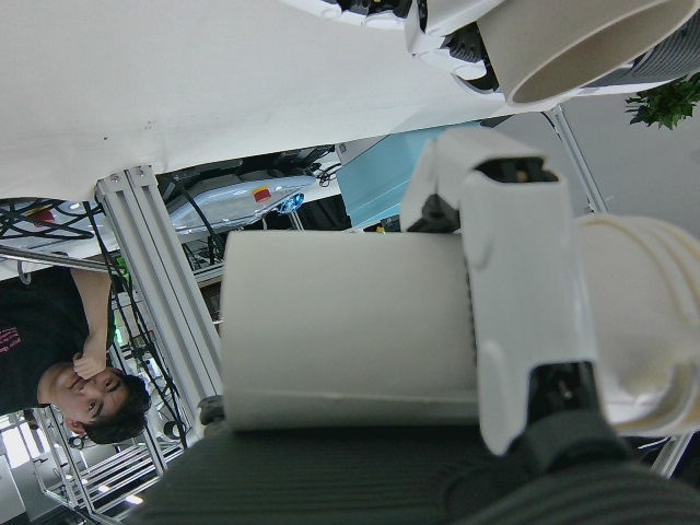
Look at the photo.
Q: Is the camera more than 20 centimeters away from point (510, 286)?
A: no
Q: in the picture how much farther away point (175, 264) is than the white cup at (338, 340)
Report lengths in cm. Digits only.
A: 49.9
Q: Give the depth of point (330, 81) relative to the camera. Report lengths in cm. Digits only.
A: 60.1
